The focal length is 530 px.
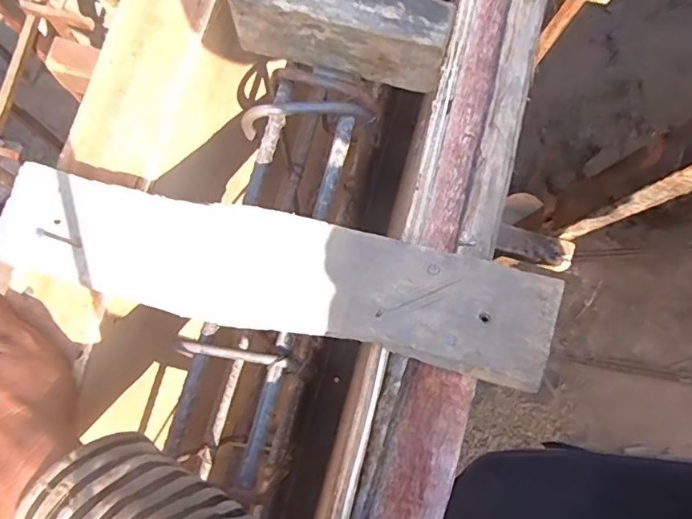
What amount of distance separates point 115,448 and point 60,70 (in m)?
0.735

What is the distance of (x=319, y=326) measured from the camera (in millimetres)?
316

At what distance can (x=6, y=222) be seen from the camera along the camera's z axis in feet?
1.060

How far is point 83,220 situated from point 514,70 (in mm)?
302

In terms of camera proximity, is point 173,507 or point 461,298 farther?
point 461,298

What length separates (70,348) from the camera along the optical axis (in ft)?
1.048

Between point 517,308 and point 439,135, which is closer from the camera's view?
point 517,308

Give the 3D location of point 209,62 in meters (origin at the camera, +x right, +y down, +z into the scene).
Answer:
(-0.100, -0.144, 0.388)

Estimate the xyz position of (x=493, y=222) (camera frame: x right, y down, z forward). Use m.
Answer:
(0.099, -0.024, 0.361)

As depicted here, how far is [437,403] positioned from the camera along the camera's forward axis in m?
0.319

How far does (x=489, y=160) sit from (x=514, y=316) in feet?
0.348

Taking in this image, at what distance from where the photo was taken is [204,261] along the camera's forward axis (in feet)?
1.059

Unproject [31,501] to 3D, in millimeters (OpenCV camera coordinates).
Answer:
(-150, 116, 239)

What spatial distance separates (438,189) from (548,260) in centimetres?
70.4

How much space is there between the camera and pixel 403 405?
31.8 cm

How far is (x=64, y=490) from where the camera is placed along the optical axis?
9.54 inches

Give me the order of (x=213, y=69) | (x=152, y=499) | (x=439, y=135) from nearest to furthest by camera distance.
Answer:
(x=152, y=499) → (x=439, y=135) → (x=213, y=69)

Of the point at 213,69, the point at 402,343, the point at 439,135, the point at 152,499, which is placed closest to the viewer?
the point at 152,499

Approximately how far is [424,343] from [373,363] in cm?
3.4

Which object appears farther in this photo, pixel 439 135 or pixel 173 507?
pixel 439 135

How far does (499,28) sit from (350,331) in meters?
0.229

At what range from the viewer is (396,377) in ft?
1.068

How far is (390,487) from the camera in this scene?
1.014ft
